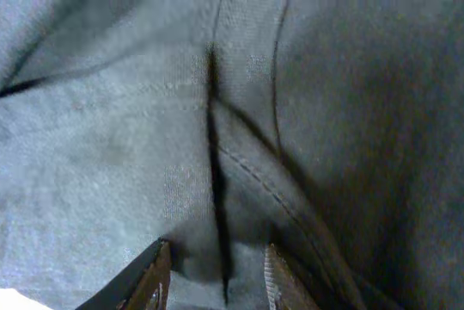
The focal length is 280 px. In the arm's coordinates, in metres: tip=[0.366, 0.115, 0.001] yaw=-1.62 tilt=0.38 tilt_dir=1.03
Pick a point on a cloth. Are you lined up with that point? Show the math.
Cloth: at (222, 125)
Spot straight below the gripper: (218, 253)
Error right in the image ~ -0.001 m
Error up in the image ~ 0.043 m
Image right, in the arm's axes = (cos(yaw), sin(yaw)) = (cos(-1.62), sin(-1.62)) = (-0.049, -0.999)
Image up, in the arm's axes = (-sin(yaw), cos(yaw)) = (0.999, -0.049)
Move = error right * image right + error up * image up = -0.001 * (-0.049, -0.999) + 0.043 * (0.999, -0.049) = (0.043, -0.001) m
Goal = tip + move = (0.366, 0.115) + (0.043, -0.001) = (0.409, 0.114) m
Distance to move = sqrt(0.043**2 + (-0.001)**2) = 0.043 m
Lined up (within 0.02 m)? 0.043 >= 0.02, so no
